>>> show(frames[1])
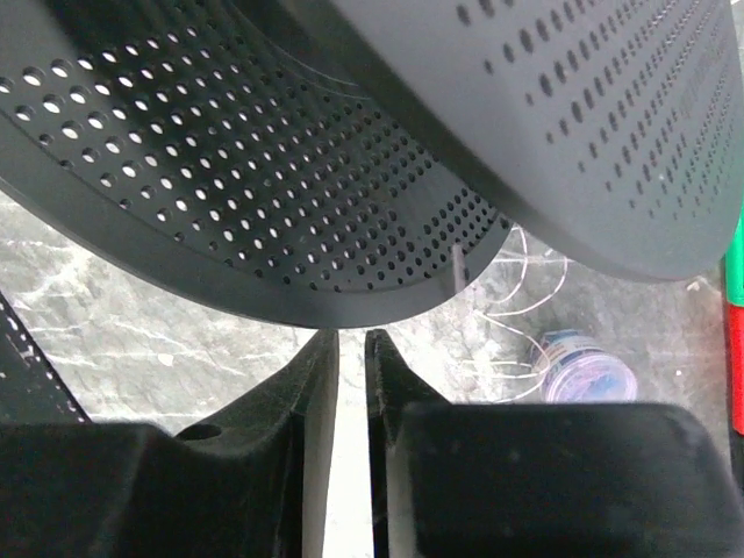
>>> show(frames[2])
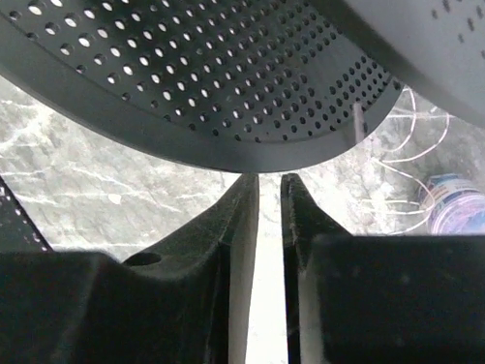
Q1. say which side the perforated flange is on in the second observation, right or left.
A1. left

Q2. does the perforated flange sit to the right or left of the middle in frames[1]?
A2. left

